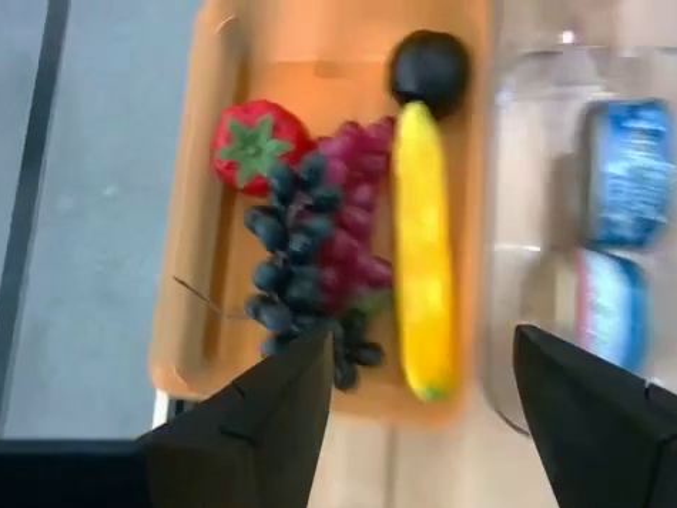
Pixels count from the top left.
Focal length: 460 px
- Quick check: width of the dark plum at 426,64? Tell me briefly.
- Just about 5.2 cm.
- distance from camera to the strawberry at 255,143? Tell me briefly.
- Around 28.3 cm.
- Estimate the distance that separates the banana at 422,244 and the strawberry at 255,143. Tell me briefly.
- That's roughly 11.9 cm.
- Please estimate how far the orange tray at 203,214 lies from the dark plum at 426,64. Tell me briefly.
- Estimated: 17.4 cm.
